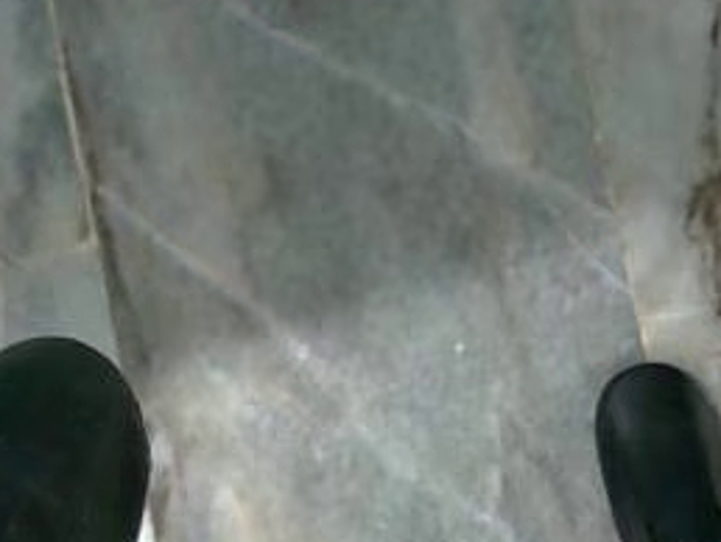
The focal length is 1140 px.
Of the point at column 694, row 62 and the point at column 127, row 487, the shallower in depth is the point at column 127, row 487.
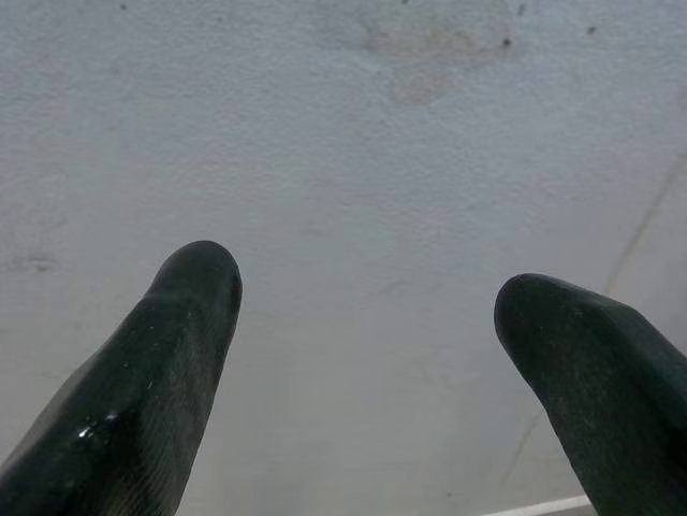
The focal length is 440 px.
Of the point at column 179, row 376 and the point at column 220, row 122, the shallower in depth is the point at column 179, row 376.
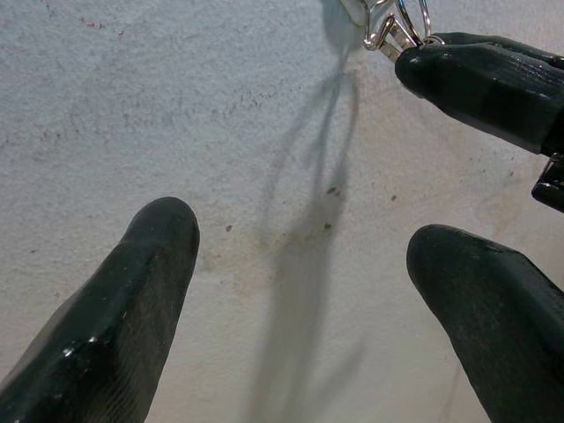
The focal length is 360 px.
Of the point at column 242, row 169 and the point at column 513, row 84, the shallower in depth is the point at column 513, row 84.
